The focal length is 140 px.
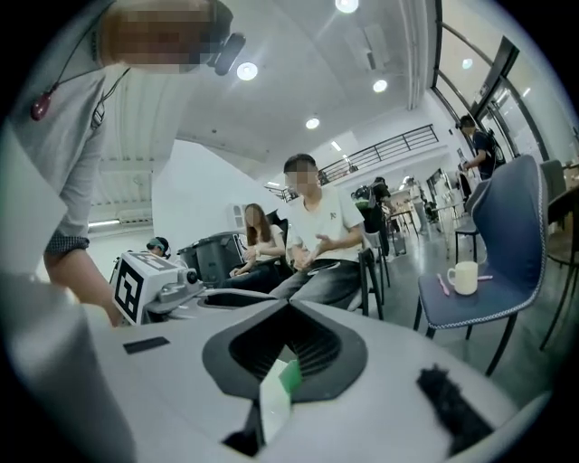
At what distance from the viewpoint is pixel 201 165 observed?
267.4 cm

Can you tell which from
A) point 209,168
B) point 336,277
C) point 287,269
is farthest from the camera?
point 209,168

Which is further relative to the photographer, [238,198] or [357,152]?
[357,152]

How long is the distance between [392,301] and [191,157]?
4.289 m

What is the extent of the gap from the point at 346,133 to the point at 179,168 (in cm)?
651.5

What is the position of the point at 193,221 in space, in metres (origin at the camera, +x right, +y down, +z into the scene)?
(-1.935, -0.219, 2.338)

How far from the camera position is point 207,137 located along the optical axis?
4525 mm

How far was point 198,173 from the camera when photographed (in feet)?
8.533

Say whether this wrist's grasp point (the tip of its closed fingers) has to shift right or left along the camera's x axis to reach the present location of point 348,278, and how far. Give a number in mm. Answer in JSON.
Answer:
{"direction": "right", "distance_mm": 263}

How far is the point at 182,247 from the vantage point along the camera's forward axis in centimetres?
202.6

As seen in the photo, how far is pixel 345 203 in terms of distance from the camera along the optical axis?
73.1 centimetres

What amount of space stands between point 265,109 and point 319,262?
6.006m

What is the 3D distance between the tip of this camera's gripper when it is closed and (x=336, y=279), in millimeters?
503

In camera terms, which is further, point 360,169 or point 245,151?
point 245,151

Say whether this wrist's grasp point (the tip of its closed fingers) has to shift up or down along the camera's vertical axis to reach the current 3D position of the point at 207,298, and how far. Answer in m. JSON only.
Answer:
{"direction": "down", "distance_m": 0.035}

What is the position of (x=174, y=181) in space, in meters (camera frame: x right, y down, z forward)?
(-2.318, -1.007, 2.108)

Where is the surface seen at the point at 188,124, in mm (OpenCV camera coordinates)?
(-3806, -3995, 3522)

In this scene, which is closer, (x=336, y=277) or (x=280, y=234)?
(x=336, y=277)

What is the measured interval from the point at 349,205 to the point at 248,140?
676.1 cm

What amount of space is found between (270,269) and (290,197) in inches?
266.58

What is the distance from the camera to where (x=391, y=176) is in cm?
472.3

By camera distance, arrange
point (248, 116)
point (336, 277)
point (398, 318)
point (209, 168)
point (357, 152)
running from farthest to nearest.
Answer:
1. point (357, 152)
2. point (248, 116)
3. point (209, 168)
4. point (398, 318)
5. point (336, 277)

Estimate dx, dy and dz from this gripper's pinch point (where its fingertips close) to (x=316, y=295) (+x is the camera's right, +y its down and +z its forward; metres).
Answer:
(0.100, 0.187, 0.382)

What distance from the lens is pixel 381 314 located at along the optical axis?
67.1cm

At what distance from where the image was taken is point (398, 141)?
392.8 centimetres

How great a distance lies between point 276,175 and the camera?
295.64 inches

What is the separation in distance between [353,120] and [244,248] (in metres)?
6.532
